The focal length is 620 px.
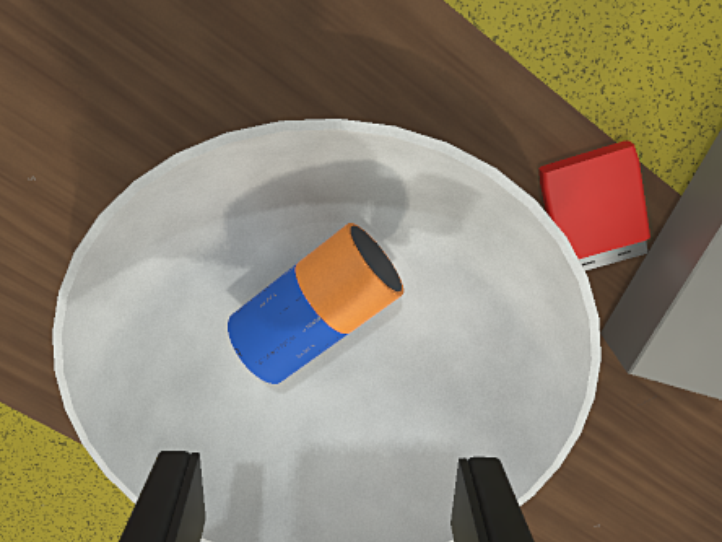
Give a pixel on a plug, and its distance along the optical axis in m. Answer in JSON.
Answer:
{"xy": [599, 204], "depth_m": 0.238}

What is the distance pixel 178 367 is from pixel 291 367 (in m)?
0.054

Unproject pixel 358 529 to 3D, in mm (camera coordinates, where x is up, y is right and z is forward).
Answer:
(-106, -1, 264)

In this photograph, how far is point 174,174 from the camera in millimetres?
187

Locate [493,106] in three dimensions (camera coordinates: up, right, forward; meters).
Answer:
(0.060, 0.048, 0.227)

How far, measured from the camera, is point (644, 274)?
25.5 cm

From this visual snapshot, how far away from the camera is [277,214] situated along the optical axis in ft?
0.781

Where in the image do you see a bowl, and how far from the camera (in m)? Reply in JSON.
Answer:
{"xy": [373, 396], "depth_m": 0.280}

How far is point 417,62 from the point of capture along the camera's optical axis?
0.219 metres

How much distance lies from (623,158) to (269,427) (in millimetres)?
180

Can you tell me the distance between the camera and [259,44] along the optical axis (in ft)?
0.701

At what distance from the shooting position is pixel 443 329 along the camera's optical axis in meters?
0.264

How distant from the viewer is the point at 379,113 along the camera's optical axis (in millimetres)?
227

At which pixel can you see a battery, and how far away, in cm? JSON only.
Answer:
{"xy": [314, 305], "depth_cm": 22.1}

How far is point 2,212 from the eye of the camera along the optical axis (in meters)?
0.240
